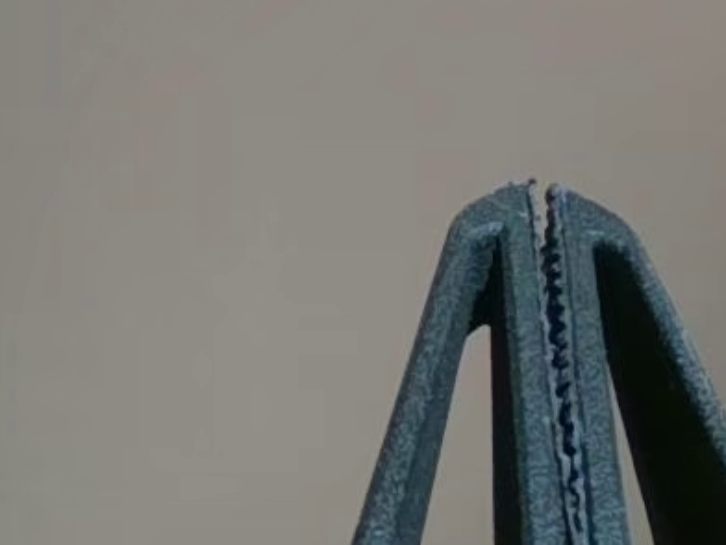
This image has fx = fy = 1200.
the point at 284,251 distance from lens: 70.8 cm
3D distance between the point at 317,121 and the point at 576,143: 15.8 cm
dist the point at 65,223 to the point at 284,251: 12.5 cm
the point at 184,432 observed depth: 77.3 cm
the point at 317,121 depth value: 66.2 cm
